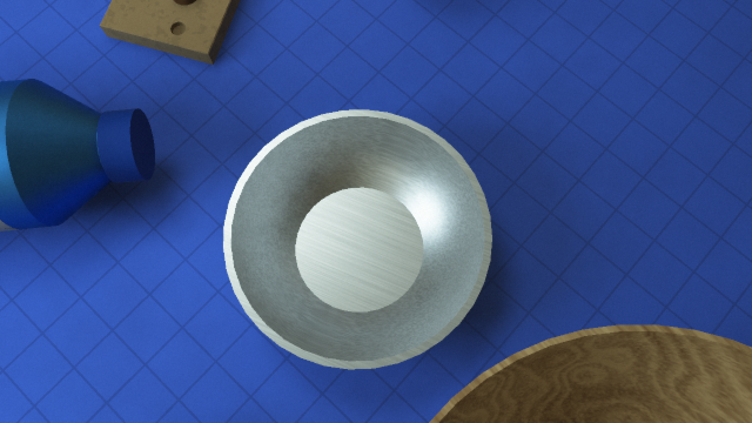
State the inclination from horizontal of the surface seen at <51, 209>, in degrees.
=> 83 deg.
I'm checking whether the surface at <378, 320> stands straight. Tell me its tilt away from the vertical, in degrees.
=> 52 deg.
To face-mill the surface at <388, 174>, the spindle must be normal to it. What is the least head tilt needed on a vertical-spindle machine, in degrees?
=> 42 deg.
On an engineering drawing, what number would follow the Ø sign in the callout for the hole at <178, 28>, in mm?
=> 7 mm.
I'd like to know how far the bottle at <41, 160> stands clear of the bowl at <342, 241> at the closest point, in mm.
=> 38 mm.
